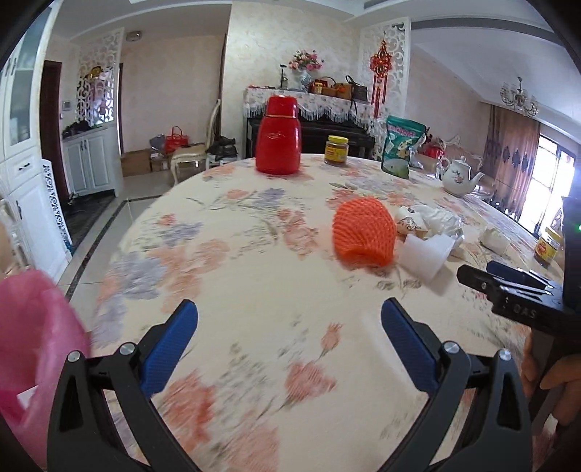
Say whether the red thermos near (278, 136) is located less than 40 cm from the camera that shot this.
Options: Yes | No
No

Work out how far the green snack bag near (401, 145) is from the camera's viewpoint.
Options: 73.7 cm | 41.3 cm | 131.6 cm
73.7 cm

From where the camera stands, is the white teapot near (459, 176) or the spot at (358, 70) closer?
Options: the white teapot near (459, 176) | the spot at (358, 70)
the white teapot near (459, 176)

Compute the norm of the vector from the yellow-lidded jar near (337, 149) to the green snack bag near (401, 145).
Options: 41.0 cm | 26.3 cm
26.3 cm

